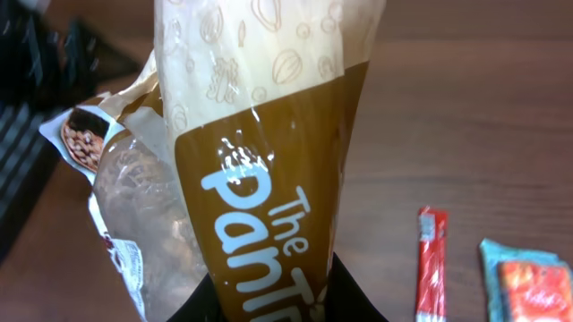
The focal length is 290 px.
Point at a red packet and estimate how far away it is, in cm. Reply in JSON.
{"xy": [432, 218], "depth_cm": 36.9}
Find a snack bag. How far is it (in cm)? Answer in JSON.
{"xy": [263, 58], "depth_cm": 5.7}
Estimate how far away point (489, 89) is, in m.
0.43
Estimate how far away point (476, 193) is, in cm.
37.2
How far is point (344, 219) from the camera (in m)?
0.39
